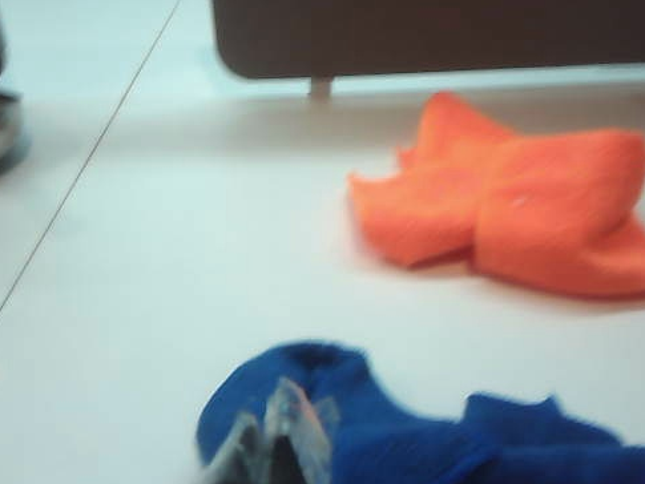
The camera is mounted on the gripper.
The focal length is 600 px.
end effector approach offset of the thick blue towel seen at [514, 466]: 7.8 centimetres
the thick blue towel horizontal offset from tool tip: right: 7.5 centimetres
